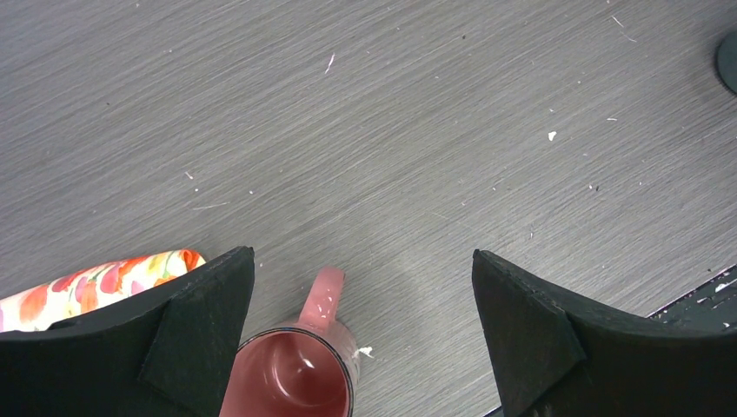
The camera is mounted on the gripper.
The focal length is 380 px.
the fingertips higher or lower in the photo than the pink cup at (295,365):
higher
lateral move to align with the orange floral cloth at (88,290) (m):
left: 0.236
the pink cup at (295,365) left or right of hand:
left
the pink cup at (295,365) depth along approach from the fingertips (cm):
2.7
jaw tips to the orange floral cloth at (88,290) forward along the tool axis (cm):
6.9
